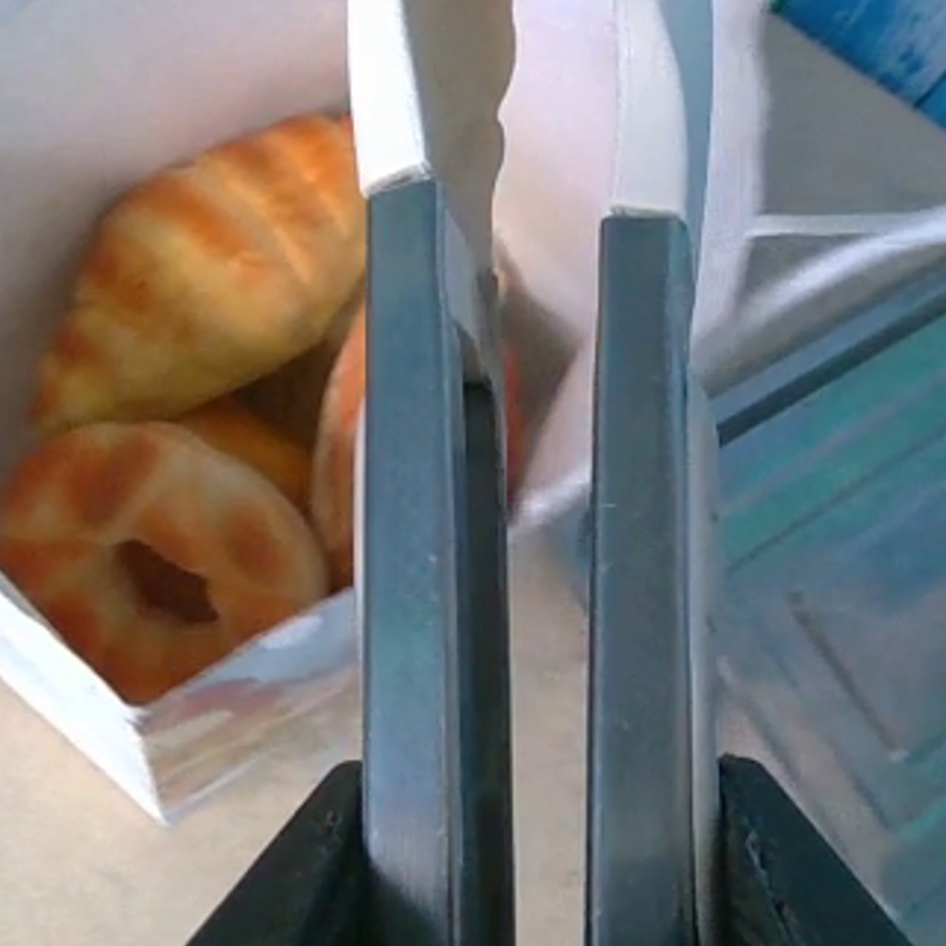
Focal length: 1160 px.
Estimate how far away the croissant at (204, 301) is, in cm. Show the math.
Real span ≈ 6.6 cm
Endpoints: (150, 179), (242, 386)
Span in the image = √((242 - 150)² + (386 - 179)²) = 227 px
Depth = focal length · real span / span in the image = 1160 · 6.6 / 227 = 33.7 cm
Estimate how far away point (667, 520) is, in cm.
8.3
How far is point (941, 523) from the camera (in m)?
0.526
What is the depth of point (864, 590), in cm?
50.3
